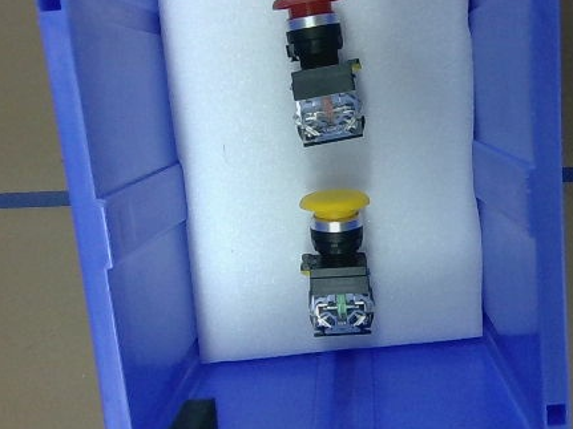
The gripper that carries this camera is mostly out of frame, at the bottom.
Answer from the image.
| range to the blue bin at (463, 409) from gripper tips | 0.159 m |
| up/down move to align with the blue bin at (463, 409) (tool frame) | down 0.068 m |
